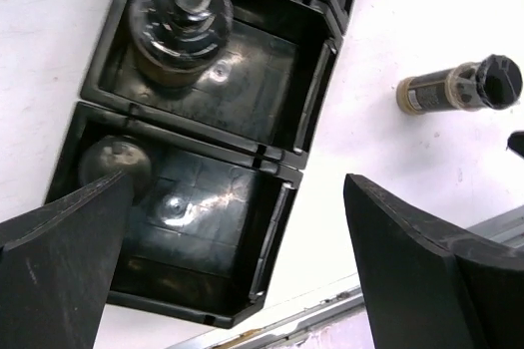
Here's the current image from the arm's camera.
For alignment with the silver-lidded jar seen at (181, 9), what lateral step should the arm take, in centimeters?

3 cm to the left.

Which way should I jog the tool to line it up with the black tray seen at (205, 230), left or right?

Left.

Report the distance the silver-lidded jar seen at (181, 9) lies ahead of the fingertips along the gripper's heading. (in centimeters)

About 10 cm.

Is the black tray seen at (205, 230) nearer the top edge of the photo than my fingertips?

No.

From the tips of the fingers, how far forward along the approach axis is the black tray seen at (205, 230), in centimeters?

About 7 cm.

